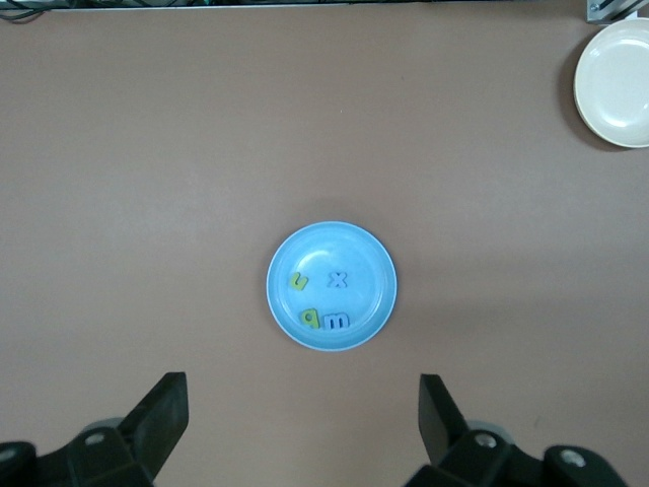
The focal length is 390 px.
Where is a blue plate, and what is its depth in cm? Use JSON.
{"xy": [332, 276], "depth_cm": 62.3}
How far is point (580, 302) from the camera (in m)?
0.643
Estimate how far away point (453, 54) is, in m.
0.625
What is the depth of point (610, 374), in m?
0.648
